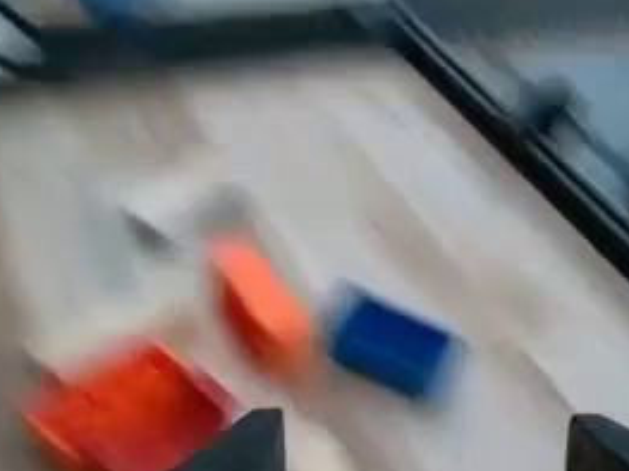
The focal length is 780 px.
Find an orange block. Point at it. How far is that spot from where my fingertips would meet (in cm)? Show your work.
Where the fingertips would meet: at (437, 441), depth ≈ 10.9 cm
Orange block: at (264, 314), depth ≈ 36.2 cm
Forward = object depth - fingertip depth = 36.2 - 10.9 = 25.3 cm
Right of the fingertips ≈ -5.6 cm
Down from the fingertips ≈ -1.6 cm
Distance = sqrt(forward^2 + right^2 + down^2) = sqrt(25.3^2 + (-5.6)^2 + (-1.6)^2) = 26.0 cm
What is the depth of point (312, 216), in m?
0.47
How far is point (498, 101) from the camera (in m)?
0.55
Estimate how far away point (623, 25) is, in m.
2.78
